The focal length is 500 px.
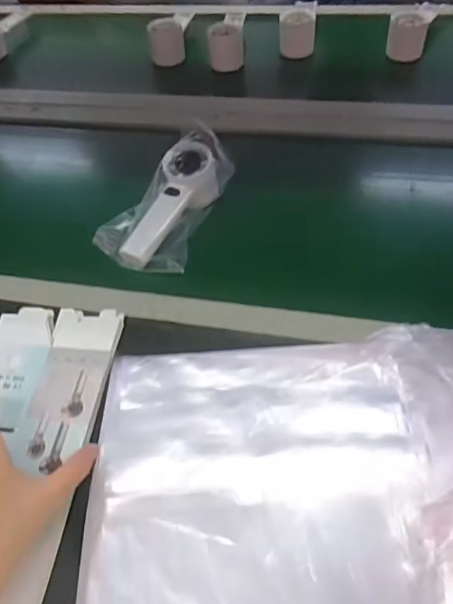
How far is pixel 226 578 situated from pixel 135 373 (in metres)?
0.186

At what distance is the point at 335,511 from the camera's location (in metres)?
0.339

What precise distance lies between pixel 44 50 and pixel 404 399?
0.923m

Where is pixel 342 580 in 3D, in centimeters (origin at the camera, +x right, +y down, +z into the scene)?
(7.5, 18.0, 32.4)

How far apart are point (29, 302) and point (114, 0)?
2.849ft

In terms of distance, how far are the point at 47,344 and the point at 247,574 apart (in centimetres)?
26.7

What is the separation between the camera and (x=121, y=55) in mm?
1009

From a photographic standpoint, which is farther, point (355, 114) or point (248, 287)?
point (355, 114)

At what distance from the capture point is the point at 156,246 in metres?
0.544

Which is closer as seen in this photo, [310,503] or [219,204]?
[310,503]

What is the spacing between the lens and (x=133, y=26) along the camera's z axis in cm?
99.3

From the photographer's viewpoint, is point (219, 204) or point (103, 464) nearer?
point (103, 464)

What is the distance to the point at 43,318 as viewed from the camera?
0.487m

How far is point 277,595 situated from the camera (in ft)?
1.069

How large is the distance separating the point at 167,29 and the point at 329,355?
0.640 meters

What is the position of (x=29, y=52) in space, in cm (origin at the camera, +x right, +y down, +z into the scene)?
(-36.8, -46.4, 93.8)

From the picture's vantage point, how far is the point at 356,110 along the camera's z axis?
2.122ft

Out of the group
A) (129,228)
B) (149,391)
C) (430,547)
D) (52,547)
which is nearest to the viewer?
(430,547)

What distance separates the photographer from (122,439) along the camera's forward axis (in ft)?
1.304

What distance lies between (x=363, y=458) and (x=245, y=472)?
0.085m

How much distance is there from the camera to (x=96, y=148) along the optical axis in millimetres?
1396

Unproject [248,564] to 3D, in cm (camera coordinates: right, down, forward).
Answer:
(1.5, 17.6, 33.4)

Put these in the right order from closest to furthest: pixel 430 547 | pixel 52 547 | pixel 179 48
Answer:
1. pixel 430 547
2. pixel 52 547
3. pixel 179 48
